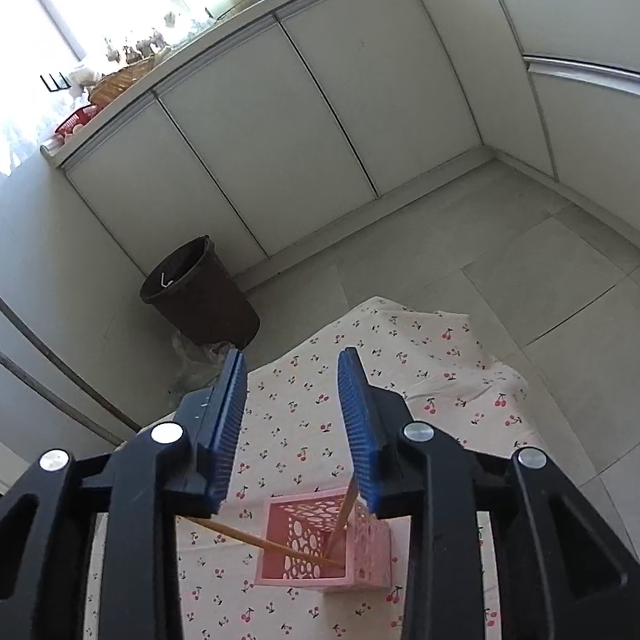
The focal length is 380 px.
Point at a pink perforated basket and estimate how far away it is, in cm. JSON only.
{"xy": [300, 521], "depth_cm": 25.9}
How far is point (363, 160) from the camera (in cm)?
109.5
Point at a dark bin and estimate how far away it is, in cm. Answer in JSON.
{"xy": [191, 287], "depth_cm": 94.5}
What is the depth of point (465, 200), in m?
1.06
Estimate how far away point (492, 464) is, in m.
0.07
